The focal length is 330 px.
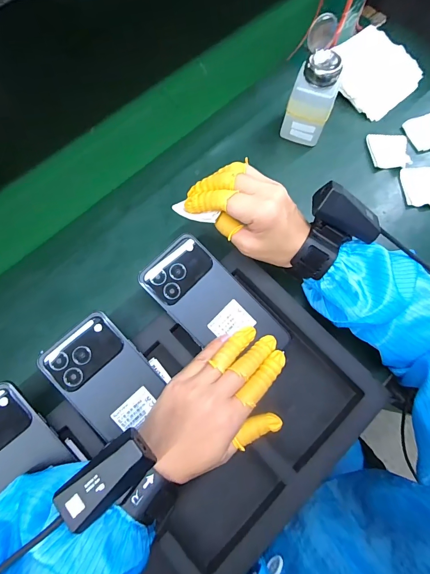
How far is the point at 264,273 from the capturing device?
362 mm

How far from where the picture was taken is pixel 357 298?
12.30 inches

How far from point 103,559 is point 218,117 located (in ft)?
1.60

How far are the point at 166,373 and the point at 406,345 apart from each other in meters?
0.24

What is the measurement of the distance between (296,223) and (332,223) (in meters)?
0.04

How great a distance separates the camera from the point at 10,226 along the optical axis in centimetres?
39.3

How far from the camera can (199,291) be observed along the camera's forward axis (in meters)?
0.34

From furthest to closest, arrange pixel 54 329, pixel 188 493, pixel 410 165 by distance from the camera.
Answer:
pixel 410 165, pixel 54 329, pixel 188 493

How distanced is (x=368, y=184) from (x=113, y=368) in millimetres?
393

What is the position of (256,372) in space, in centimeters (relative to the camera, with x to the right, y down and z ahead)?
(3.9, 8.0, 30.8)

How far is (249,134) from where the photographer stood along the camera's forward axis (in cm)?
45.3

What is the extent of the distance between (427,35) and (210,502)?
72.5 cm

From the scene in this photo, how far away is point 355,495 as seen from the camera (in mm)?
332

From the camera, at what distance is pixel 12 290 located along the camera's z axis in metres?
0.38

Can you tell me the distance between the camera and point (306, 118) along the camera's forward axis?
0.40m

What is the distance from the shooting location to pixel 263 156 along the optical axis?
17.70 inches

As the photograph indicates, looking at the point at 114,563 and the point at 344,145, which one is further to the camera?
the point at 344,145

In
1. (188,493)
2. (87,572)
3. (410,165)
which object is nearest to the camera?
(87,572)

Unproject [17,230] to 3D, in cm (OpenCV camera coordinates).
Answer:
(-23.9, -6.9, 39.5)

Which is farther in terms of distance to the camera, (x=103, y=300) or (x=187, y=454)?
(x=103, y=300)

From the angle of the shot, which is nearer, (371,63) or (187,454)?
(187,454)

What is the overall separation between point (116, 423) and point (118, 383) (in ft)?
0.12

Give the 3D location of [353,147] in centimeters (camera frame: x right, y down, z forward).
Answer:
(19.0, -19.2, 44.8)
